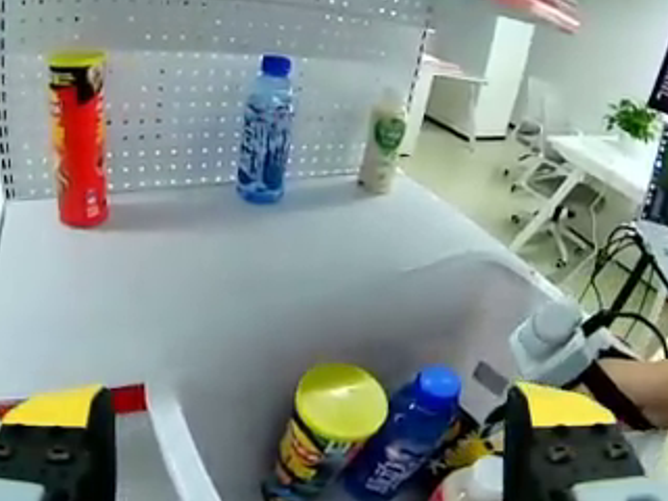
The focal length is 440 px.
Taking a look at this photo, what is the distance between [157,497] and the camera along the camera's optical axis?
390 mm

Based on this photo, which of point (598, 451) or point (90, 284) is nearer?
point (598, 451)

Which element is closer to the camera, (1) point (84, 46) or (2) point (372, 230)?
(1) point (84, 46)

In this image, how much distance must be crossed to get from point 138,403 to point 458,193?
311.9cm

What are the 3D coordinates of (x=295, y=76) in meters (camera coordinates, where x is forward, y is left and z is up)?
(0.643, 0.059, 0.269)

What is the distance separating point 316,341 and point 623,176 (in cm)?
213.3

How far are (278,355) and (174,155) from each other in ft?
1.272

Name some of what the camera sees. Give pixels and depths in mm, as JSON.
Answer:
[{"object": "small pale bottle", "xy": [383, 142], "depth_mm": 690}, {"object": "red chip can", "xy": [78, 134], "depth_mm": 417}, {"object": "blue-capped drink bottle", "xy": [403, 433], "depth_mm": 364}, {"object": "pegboard back panel", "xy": [191, 51], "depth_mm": 538}, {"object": "blue bottle", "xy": [268, 128], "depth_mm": 565}, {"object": "yellow-lidded can", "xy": [324, 435], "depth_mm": 300}]

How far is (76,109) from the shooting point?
15.76 inches

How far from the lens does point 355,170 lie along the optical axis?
805 mm

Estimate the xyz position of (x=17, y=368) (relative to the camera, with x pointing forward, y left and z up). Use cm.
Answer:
(30.0, 26.7, -11.4)

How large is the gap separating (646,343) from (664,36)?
136.67 inches

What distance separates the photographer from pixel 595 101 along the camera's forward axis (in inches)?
162.28

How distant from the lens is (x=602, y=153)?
2147mm

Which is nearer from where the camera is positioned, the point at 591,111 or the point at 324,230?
the point at 324,230

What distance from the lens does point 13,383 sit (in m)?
0.287

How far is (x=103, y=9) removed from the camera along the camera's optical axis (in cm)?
44.1

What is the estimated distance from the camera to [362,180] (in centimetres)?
74.2
